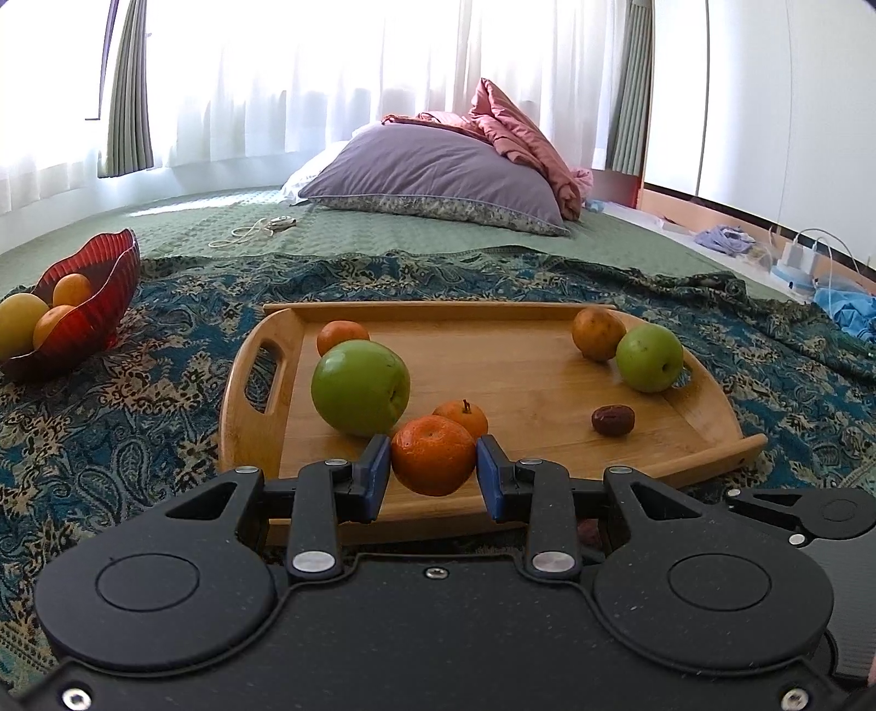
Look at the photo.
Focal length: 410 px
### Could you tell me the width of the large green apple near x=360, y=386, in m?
It's about 0.056 m across.

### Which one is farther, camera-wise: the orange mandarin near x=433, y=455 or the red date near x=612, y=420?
the red date

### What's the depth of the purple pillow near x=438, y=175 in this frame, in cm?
92.0 cm.

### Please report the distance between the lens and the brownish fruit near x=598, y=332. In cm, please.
Depth: 32.3 cm.

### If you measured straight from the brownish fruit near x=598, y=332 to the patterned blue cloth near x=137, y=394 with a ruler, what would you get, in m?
About 0.380 m apart.

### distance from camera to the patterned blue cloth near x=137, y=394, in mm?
It's 259 mm away.

